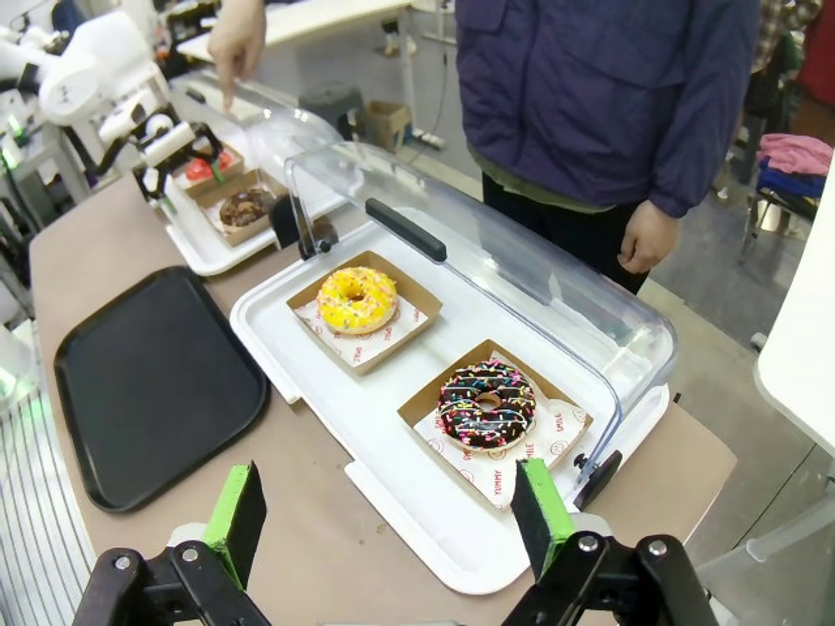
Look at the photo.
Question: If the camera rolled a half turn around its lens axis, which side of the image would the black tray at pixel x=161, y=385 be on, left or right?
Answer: Right

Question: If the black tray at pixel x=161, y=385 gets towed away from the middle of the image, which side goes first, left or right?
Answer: Left

